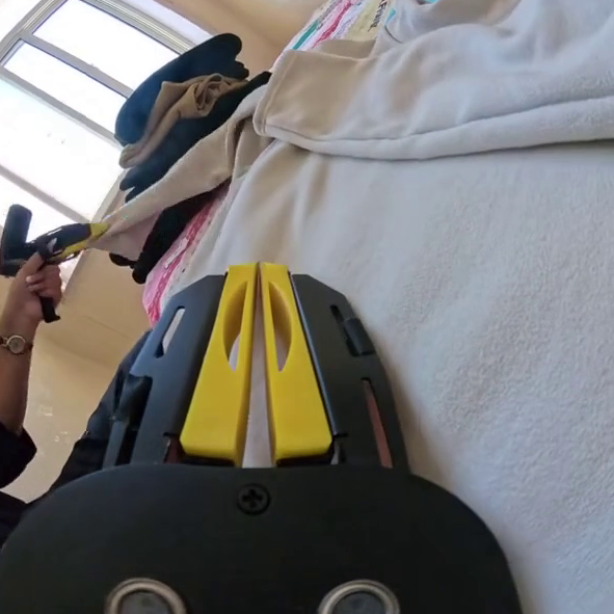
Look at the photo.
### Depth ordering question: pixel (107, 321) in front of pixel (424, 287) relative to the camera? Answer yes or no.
no

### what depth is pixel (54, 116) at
107.7 cm

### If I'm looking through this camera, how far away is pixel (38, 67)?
90.0 cm

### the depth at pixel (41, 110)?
101.4 cm

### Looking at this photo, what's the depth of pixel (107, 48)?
111.1 cm

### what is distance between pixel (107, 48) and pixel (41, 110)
62.4 cm

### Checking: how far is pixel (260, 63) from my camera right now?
143.2 cm

